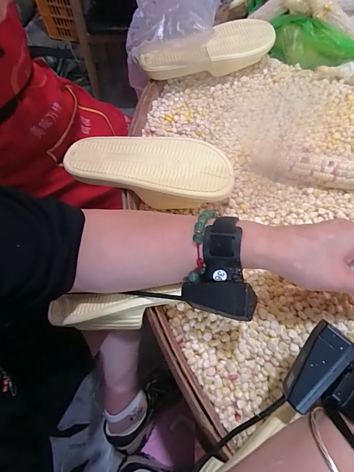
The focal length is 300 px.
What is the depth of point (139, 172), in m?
0.42
